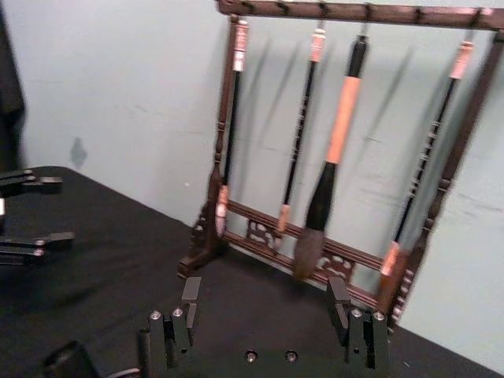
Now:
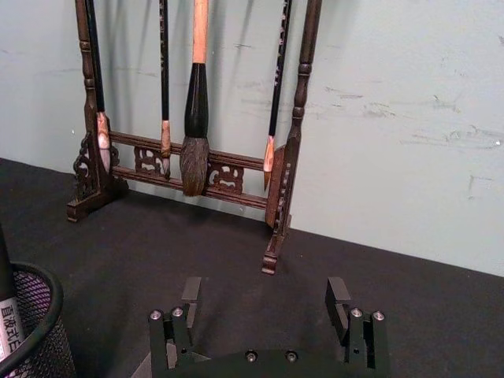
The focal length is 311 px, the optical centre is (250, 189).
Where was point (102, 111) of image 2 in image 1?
[226, 184]
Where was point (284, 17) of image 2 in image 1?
[433, 135]
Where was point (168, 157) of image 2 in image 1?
[280, 237]
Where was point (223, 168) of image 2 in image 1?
[334, 258]
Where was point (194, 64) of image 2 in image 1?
[327, 162]
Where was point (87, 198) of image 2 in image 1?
[196, 257]
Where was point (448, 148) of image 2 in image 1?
out of view
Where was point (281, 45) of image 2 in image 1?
[424, 160]
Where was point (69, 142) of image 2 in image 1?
[182, 192]
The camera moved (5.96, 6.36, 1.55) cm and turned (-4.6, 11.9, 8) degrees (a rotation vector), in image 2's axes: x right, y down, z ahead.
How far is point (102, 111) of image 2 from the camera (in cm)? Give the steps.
Same point in image 1: (226, 184)
Lens distortion: small
With the camera's turn undone = (226, 184) rotated by (4.6, -11.9, -8) degrees = (157, 166)
Parallax in x = 157 - 102 = 55 px
Pixels from centre = 157 - 250 = -93 px
Depth = (focal length * move right - pixels from centre * move ahead) / parallax = (311 * 5.96 - (-93) * 1.55) / 55 = (1853.56 - (-144.15)) / 55 = 1997.71 / 55 = 36.3 cm
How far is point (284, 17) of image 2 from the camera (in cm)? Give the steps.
Same point in image 1: (433, 135)
Lens distortion: small
With the camera's turn undone = (433, 135) rotated by (4.6, -11.9, -8) degrees = (347, 96)
Parallax in y = 96 - 17 = 79 px
Pixels from centre = 96 - 189 = -93 px
Depth = (focal length * move down - pixels from centre * move ahead) / parallax = (311 * 6.36 - (-93) * 1.55) / 79 = (1977.96 - (-144.15)) / 79 = 2122.11 / 79 = 26.9 cm
